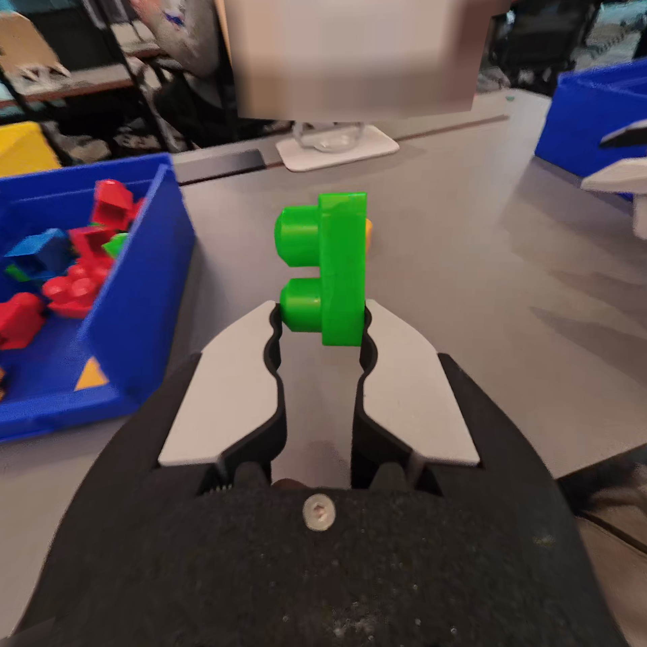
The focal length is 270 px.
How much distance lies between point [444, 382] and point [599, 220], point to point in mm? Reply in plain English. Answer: The distance of point [444, 382] from point [599, 220] is about 434 mm.
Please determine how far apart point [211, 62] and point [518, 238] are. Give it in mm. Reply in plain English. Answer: From point [211, 62] to point [518, 238] it is 1551 mm.
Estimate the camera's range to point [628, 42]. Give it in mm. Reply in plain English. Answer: Along the camera's viewing axis, point [628, 42] is 3526 mm out.
